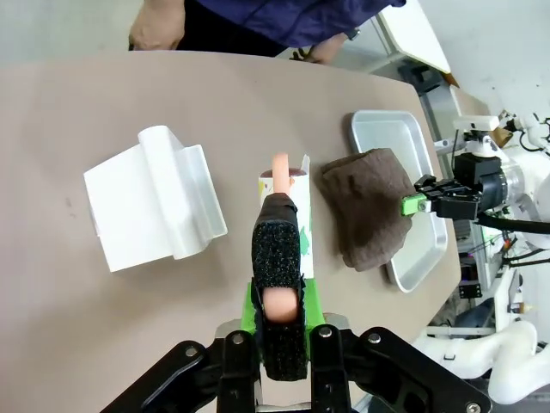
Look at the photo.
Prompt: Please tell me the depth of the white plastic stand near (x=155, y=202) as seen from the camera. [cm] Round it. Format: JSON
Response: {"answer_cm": 25}

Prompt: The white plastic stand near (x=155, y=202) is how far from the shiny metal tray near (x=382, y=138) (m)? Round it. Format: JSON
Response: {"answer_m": 0.53}

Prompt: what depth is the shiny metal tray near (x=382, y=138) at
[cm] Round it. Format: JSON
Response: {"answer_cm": 63}

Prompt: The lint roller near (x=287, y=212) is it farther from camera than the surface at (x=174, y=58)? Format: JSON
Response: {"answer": false}

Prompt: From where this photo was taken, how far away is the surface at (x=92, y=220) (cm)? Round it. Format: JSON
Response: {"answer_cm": 27}

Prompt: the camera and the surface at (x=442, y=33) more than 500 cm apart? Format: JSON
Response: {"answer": false}

